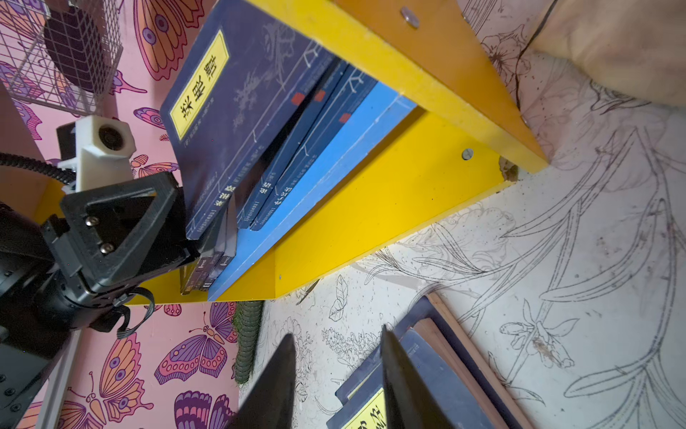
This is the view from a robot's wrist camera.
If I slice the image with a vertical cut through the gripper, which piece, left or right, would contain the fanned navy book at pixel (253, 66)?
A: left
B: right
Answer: A: left
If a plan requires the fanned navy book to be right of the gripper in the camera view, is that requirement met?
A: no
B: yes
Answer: A: no
